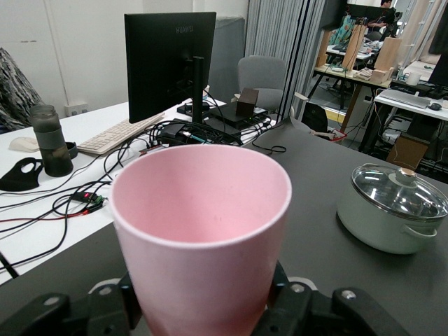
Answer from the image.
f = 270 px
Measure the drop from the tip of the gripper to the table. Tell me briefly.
I'd estimate 393 millimetres.

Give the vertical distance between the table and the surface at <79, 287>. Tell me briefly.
It's 0 millimetres up.

